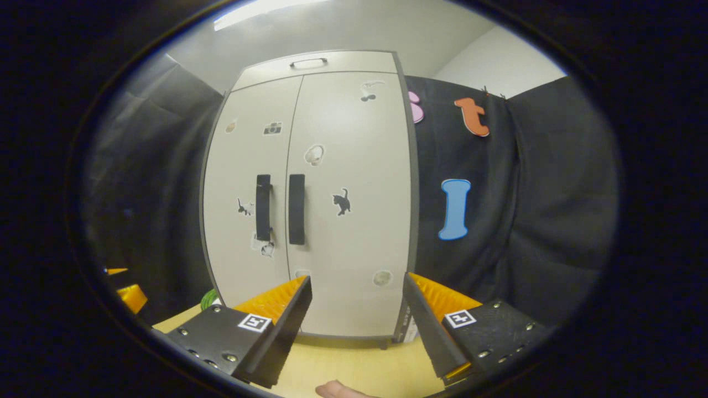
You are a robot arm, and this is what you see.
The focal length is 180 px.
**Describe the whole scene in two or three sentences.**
A pale cabinet with two tall doors, dark handles and several stickers stands on a light yellow wooden surface. Black cloth hangs around it, with colourful letter shapes on the right side. Two gripper jaws with orange parts and printed square markers reach in from the bottom, and part of a person's hand shows at the lower edge.

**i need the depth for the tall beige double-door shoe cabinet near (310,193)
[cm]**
34.4 centimeters

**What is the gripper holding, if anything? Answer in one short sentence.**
The gripper is not holding anything; its jaws are apart and empty.

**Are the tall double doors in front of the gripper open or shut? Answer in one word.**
Shut

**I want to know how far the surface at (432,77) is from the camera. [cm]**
72.2 centimeters

